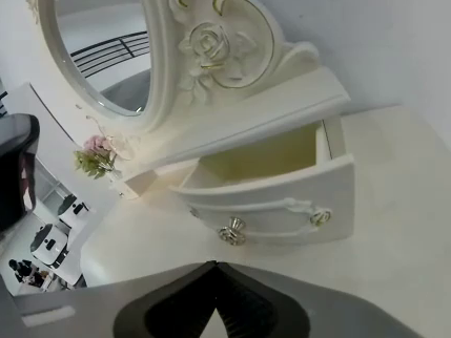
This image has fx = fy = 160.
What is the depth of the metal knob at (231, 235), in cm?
13.7
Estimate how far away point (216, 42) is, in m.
0.165
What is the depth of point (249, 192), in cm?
10.3
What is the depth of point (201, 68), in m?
0.217
